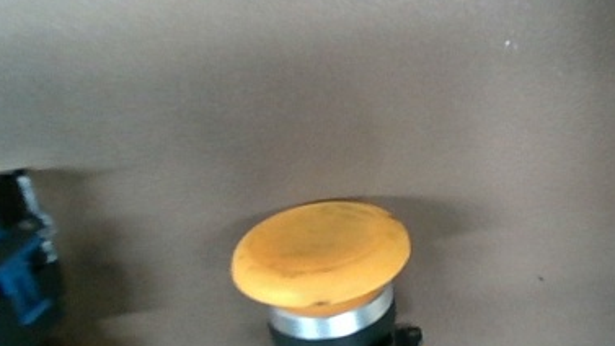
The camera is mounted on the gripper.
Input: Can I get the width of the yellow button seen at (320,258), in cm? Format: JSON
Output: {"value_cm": 3.8}
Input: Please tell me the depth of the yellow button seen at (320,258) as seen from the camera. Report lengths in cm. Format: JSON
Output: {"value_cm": 13.2}
